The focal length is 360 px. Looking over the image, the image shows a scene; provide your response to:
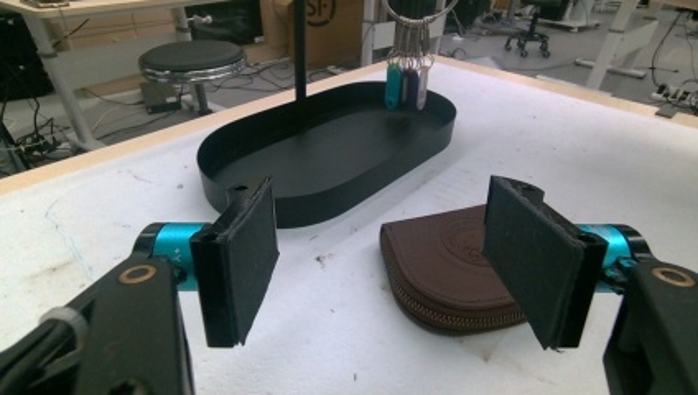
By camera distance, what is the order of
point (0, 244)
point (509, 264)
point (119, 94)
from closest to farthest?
point (509, 264), point (0, 244), point (119, 94)

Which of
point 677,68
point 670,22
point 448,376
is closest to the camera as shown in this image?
point 448,376

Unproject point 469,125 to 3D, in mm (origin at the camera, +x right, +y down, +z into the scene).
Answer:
(148, -88, 437)

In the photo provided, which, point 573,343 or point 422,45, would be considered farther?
point 422,45

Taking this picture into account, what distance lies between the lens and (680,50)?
301.1 cm

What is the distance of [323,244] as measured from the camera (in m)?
0.264

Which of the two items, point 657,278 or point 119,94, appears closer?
point 657,278

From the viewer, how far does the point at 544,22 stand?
3.705 m

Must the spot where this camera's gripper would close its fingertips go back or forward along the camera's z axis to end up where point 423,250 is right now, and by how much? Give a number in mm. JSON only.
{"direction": "forward", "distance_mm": 110}

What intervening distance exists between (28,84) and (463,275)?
8.168 ft

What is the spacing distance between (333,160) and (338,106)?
0.389ft

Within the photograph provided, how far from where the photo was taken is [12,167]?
1.264m

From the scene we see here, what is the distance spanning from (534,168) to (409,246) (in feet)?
0.681

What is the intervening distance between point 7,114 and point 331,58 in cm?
191.5

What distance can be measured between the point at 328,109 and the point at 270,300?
279 millimetres

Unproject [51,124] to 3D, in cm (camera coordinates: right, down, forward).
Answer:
(-138.8, -34.2, 165.3)

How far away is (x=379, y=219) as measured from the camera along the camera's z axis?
289 mm

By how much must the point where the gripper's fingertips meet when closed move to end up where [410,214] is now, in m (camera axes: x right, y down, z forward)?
(0.041, 0.007, 0.181)

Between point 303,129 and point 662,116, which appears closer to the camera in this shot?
point 303,129

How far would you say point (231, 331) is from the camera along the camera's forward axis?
0.251ft

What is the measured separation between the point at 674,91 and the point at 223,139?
3.102m

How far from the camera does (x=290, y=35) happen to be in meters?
2.693

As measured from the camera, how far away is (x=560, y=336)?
0.242 feet

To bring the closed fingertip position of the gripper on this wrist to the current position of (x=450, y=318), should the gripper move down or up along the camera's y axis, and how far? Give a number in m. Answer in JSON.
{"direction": "down", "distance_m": 0.059}

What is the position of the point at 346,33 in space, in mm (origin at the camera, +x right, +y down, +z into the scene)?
(-20, -1168, 2542)

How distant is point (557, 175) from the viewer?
0.349 meters

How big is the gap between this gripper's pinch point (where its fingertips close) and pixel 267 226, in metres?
0.036
